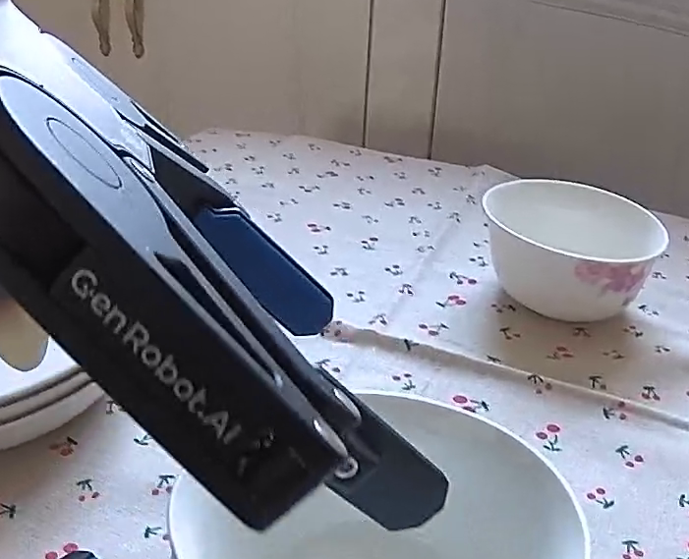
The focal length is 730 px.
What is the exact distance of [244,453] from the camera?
0.111 metres

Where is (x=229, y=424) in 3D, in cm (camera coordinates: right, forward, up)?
(-1.8, 11.0, -2.2)

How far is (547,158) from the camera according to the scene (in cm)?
82.6

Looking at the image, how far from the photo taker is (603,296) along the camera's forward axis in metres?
0.375

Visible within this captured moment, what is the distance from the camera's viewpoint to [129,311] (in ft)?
0.340

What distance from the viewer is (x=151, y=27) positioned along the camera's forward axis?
0.944m

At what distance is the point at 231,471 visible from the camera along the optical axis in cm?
11.0

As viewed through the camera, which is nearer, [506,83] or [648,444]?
[648,444]

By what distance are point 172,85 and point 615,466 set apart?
2.756 feet

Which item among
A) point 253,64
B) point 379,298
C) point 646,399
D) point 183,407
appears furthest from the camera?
point 253,64

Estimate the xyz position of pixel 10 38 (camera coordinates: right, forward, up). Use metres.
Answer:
(-0.065, 0.130, 0.050)

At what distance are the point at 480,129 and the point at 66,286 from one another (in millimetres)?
789

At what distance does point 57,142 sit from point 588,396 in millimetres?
291

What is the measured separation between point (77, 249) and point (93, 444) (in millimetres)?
223

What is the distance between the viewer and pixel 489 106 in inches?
32.55

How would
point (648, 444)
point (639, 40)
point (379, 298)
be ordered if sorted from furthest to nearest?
point (639, 40)
point (379, 298)
point (648, 444)

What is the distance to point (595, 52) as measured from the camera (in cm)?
75.2

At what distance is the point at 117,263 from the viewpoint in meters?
0.102

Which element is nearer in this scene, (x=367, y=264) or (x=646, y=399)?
(x=646, y=399)

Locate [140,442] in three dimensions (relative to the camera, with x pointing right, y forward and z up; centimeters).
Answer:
(-8.8, 30.2, -6.9)

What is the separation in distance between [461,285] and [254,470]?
1.108 feet

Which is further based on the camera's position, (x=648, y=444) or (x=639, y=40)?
(x=639, y=40)

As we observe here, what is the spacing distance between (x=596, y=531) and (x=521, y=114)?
2.078ft
